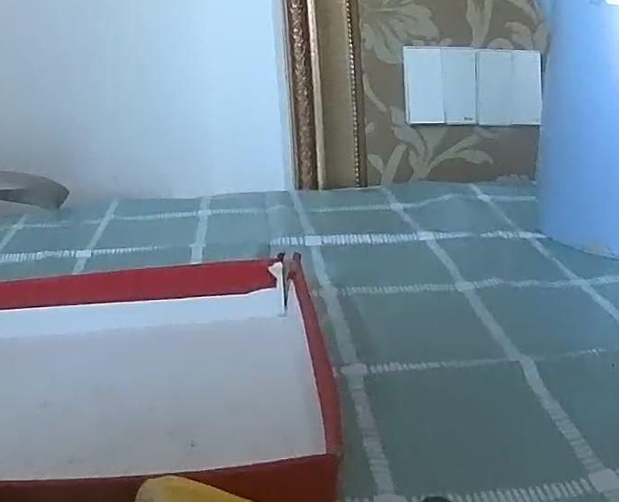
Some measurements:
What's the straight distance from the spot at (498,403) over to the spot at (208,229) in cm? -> ~33.9 cm
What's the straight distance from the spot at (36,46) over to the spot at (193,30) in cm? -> ~19.7 cm
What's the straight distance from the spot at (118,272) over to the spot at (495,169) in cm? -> ~54.4 cm
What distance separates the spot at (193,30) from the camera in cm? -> ~79.7 cm
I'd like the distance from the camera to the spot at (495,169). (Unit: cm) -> ~80.2 cm
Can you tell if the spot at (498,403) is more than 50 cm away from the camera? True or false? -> False
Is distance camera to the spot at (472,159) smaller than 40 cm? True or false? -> False
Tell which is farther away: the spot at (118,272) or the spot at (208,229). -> The spot at (208,229)
